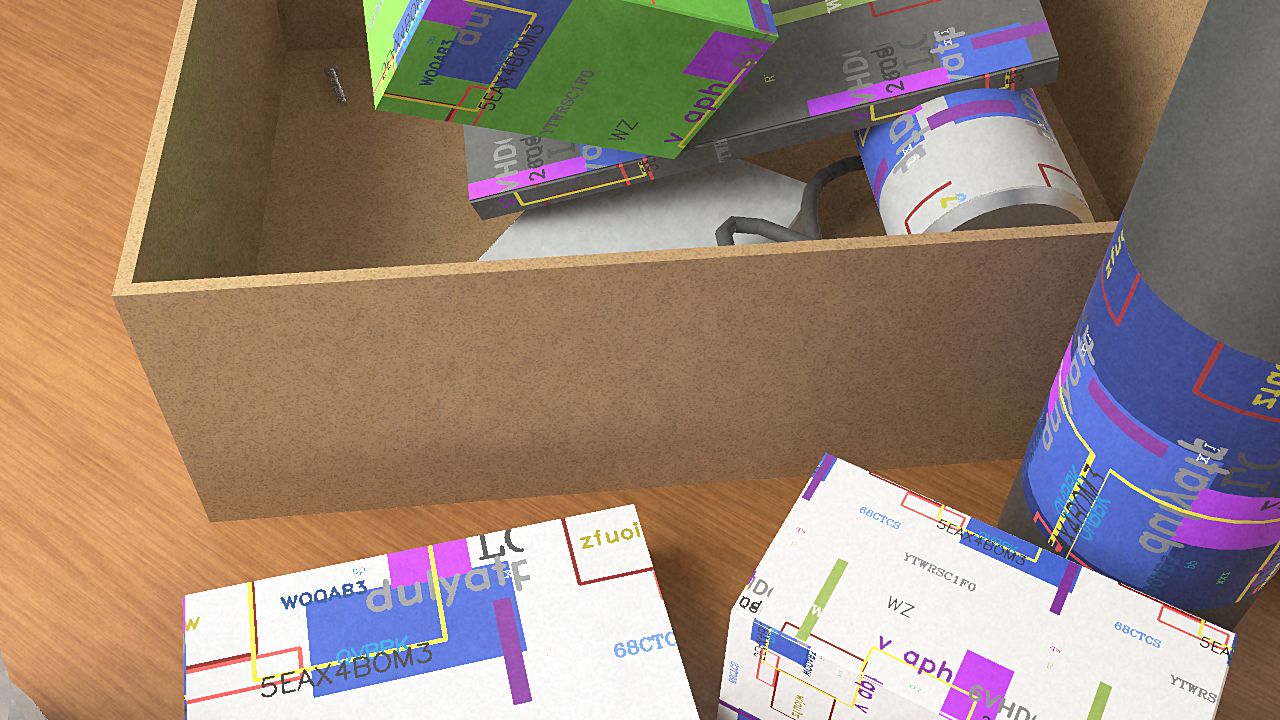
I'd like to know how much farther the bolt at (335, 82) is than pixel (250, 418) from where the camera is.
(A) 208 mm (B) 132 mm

A

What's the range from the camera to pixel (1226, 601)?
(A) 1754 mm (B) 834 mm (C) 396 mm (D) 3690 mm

C

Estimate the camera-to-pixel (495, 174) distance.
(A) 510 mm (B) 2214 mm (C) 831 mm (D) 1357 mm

A

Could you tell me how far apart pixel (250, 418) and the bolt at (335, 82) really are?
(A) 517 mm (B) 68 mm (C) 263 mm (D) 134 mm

C

